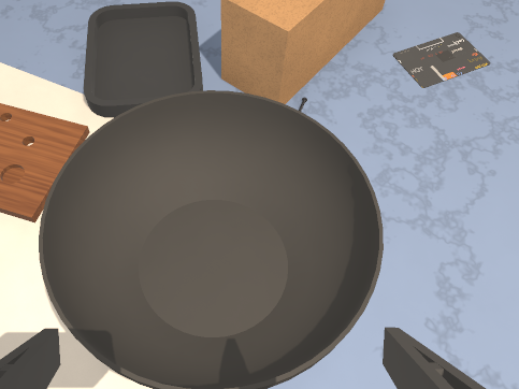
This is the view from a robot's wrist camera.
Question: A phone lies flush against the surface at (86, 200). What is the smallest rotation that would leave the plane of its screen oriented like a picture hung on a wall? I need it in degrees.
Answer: 28

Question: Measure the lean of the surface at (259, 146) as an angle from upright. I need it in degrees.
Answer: 33

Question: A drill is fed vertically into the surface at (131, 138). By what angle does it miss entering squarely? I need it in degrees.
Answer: 74

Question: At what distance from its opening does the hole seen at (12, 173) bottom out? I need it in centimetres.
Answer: 0.4

